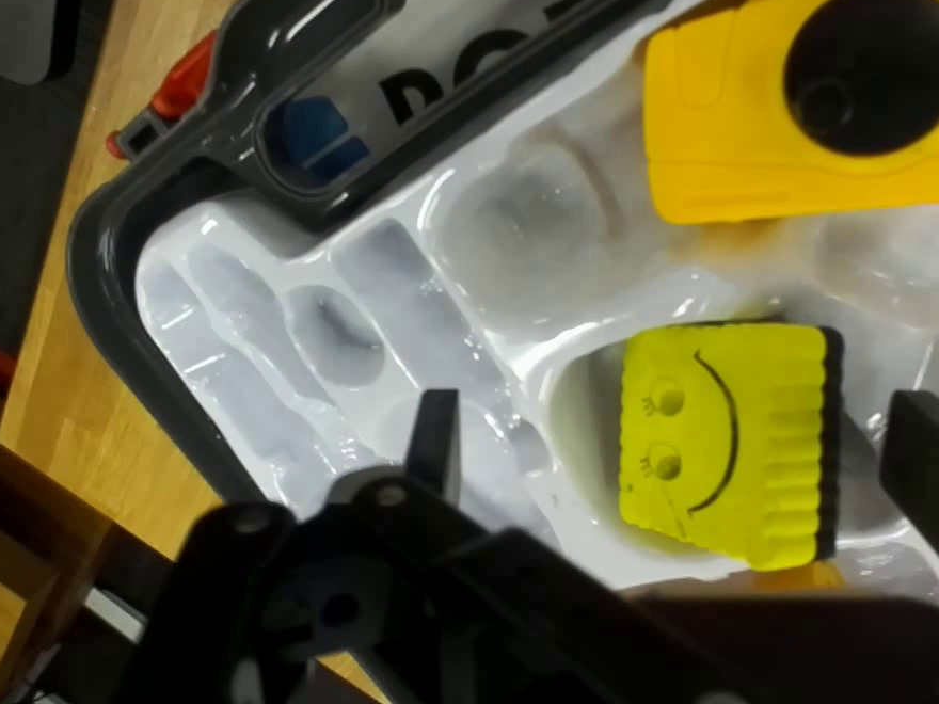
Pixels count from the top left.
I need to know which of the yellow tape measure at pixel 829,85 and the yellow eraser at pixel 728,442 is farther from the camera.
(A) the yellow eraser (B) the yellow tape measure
(A) the yellow eraser
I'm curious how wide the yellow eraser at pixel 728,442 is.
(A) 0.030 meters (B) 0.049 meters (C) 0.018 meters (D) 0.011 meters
(B) 0.049 meters
